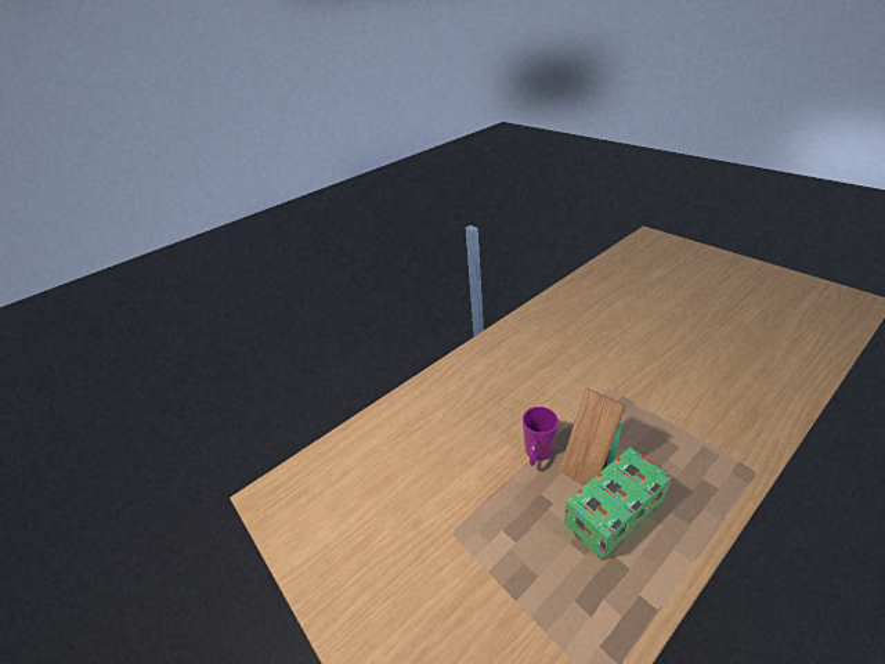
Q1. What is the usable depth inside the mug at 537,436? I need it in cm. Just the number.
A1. 9.6

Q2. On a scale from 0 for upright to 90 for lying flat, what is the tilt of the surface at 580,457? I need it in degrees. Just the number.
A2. 23

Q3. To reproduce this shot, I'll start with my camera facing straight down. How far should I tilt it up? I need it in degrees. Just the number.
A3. 52

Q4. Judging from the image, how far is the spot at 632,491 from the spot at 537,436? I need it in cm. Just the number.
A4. 20.2

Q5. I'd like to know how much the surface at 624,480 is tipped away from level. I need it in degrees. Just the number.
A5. 0

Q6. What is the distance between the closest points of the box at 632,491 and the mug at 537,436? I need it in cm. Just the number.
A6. 11.1

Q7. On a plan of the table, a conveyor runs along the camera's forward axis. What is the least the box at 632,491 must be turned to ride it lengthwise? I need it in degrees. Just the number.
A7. 58

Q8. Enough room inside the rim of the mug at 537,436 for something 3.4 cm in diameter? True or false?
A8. True

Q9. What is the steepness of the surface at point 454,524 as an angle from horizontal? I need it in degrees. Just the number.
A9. 0

